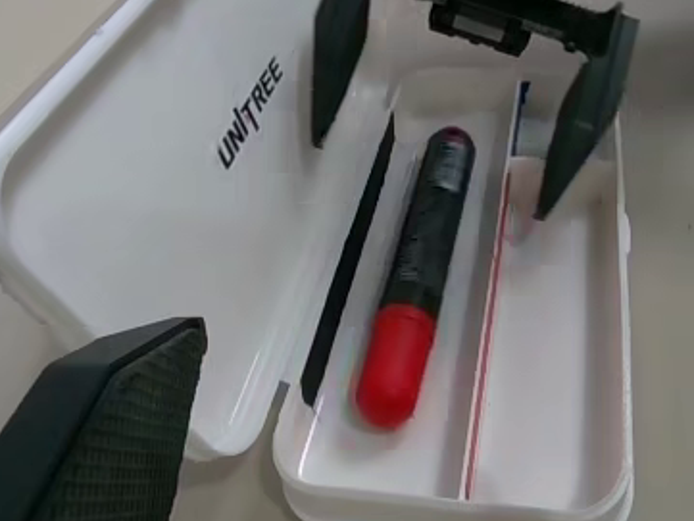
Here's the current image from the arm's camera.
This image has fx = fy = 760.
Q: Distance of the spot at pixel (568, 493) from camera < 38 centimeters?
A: yes
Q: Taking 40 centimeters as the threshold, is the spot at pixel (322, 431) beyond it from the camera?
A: no
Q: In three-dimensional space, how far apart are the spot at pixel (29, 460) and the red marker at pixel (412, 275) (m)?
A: approx 0.170 meters
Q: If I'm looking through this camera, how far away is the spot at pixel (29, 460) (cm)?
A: Roughly 6.5 centimeters from the viewpoint.
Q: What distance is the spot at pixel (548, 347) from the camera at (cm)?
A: 21.9 centimeters from the camera.
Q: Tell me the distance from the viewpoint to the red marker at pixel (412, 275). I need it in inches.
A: The camera is 9.0 inches from the red marker at pixel (412, 275).
